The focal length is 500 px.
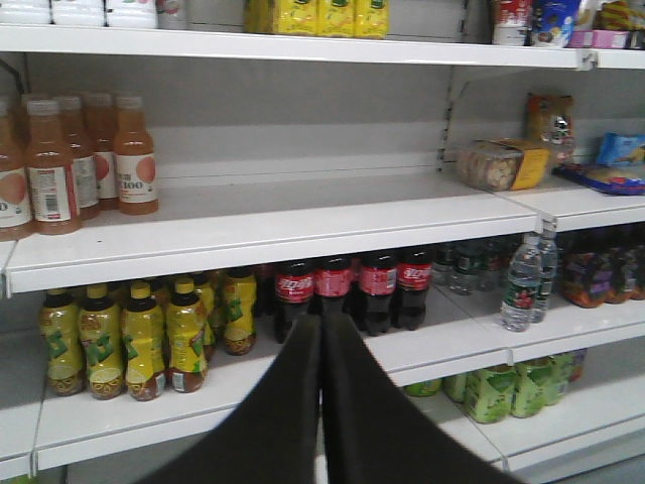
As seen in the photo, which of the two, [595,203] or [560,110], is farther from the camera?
[560,110]

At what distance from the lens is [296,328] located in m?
0.11

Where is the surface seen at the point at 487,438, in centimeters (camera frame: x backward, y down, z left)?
(-114.3, 48.0, -38.1)

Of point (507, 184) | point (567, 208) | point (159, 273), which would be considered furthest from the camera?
point (507, 184)

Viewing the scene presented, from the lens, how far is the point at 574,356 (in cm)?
129.5

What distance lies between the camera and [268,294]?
1.05 meters

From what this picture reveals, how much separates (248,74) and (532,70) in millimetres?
702

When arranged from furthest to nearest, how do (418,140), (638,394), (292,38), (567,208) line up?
1. (638,394)
2. (418,140)
3. (567,208)
4. (292,38)

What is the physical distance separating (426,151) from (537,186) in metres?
0.26

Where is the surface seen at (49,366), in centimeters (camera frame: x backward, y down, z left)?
(-83.6, 23.1, 44.6)

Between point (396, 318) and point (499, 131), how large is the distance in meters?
0.55

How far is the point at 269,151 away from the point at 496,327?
63.7 centimetres

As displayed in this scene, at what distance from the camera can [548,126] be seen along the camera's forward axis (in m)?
1.24

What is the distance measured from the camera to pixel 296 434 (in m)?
0.07

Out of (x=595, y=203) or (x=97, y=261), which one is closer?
(x=97, y=261)

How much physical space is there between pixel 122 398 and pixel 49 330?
16.5cm

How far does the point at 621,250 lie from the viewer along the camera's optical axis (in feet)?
4.04

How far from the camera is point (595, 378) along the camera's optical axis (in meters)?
1.39

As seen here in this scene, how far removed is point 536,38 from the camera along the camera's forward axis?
95.6 cm

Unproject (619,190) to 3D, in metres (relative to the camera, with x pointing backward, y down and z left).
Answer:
(-1.089, -0.080, -0.650)

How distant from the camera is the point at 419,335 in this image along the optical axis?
1.08 metres

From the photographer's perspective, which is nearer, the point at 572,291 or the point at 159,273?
the point at 159,273

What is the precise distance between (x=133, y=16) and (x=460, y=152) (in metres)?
0.74
